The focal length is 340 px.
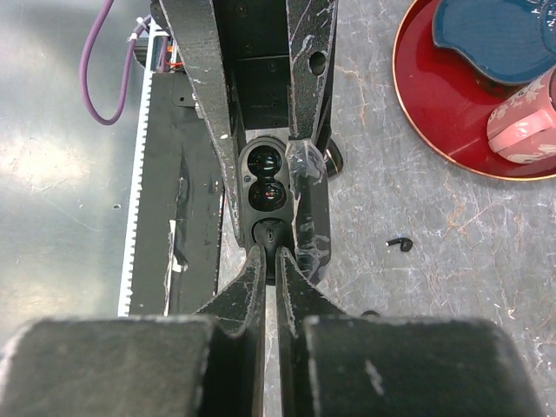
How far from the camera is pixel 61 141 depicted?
48.1cm

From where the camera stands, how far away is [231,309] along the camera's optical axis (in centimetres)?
8.3

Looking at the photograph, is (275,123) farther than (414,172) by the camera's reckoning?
No

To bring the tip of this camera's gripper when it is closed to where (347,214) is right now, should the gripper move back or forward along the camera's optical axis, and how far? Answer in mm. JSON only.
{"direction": "forward", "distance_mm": 296}

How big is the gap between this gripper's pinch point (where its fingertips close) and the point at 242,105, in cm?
9.2

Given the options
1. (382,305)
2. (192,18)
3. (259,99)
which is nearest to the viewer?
(192,18)

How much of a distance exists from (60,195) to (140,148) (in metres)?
0.130

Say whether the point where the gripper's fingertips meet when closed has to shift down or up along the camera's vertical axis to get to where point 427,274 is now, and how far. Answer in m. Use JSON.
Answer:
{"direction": "down", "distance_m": 0.063}

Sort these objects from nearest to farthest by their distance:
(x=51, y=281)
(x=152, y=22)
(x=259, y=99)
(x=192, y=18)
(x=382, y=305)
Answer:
1. (x=192, y=18)
2. (x=259, y=99)
3. (x=382, y=305)
4. (x=51, y=281)
5. (x=152, y=22)

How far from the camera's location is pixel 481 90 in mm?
449

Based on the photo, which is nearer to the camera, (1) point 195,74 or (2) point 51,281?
(1) point 195,74

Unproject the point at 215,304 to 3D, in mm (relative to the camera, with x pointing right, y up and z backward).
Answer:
(-15, -24, -87)

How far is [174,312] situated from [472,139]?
1.478ft

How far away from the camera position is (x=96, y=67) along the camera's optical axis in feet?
1.614

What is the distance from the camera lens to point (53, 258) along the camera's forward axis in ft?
1.513

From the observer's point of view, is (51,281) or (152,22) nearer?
(51,281)

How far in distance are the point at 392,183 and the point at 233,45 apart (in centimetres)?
33.6

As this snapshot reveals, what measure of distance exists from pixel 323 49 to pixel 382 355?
0.136 m

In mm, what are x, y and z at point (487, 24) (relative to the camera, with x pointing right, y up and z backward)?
(275, 240, -437)

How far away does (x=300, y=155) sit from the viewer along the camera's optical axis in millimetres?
134

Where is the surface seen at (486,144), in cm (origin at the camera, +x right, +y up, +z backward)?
(27.3, 8.4, -43.8)

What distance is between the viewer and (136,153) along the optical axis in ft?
1.547

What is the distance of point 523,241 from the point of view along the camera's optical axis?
42.7 centimetres

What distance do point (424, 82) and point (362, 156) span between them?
0.436ft

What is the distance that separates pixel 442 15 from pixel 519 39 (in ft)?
0.347

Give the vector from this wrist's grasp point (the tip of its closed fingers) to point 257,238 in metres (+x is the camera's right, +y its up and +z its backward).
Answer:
(-0.006, 0.008, -0.002)

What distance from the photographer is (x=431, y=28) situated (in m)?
0.463
